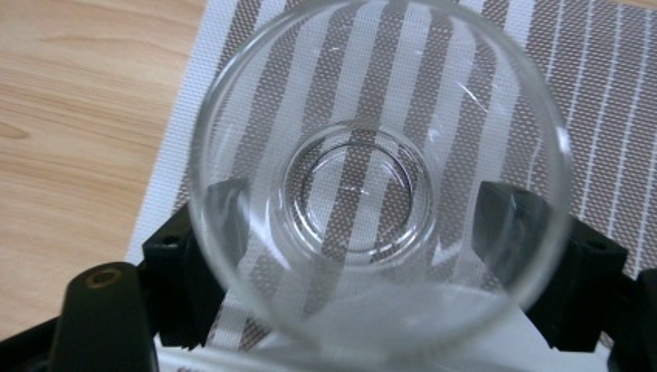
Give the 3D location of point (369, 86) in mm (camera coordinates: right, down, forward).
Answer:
(17, -41, 140)

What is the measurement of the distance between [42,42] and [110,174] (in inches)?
2.94

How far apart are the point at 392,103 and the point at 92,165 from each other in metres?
0.138

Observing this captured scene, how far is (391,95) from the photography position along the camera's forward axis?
0.138 metres

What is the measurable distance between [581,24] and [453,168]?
9.6 cm

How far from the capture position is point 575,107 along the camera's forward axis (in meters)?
0.148

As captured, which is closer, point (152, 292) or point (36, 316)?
point (152, 292)

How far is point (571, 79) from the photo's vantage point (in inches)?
5.88

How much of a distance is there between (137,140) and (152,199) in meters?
0.029

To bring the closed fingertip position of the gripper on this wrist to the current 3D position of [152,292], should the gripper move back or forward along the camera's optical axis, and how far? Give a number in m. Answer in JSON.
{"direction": "back", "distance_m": 0.043}

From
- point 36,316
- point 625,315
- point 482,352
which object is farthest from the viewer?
point 36,316

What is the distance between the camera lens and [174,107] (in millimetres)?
155

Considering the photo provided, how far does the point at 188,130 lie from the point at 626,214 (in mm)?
194

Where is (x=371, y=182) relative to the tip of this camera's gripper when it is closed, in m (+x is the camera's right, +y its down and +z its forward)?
(0.008, -0.008, 0.022)

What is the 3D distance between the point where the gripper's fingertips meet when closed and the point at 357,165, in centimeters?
2.8

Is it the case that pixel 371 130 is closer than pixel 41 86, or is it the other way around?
pixel 371 130

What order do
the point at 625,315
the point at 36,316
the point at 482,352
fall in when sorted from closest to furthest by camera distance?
1. the point at 625,315
2. the point at 482,352
3. the point at 36,316

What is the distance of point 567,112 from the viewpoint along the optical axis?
0.483ft

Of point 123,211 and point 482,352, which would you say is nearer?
point 482,352

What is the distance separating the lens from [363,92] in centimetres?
13.9

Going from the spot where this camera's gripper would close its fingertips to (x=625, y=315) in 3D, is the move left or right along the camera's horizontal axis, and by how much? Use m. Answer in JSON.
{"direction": "right", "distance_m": 0.048}

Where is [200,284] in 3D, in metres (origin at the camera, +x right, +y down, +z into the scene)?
(-0.028, 0.022, 0.075)

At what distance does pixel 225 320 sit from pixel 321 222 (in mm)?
53

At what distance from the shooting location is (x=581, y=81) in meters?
0.149

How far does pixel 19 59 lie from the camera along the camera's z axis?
0.160 m

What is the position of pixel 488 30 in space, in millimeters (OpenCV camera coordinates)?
(68, -66, 141)

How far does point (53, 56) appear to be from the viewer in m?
0.160
